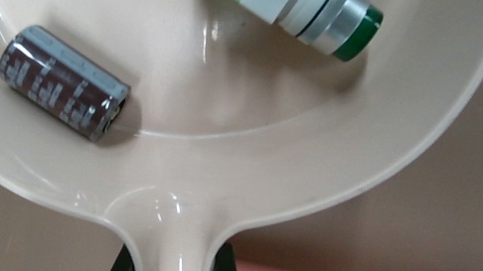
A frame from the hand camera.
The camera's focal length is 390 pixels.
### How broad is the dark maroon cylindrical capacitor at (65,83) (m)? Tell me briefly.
The real-world width of the dark maroon cylindrical capacitor at (65,83) is close to 0.031 m.

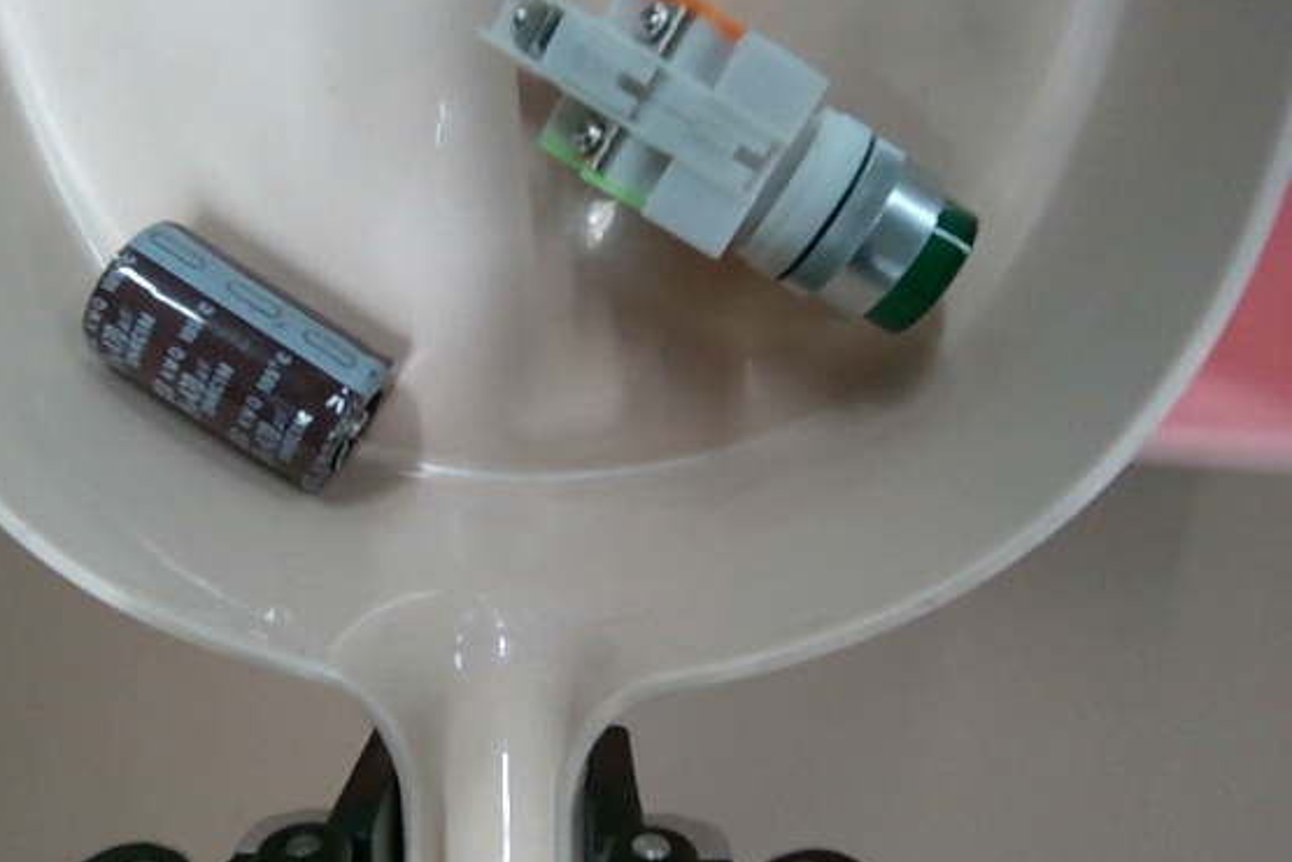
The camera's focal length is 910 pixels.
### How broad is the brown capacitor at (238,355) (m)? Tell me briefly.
The real-world width of the brown capacitor at (238,355) is close to 0.034 m.

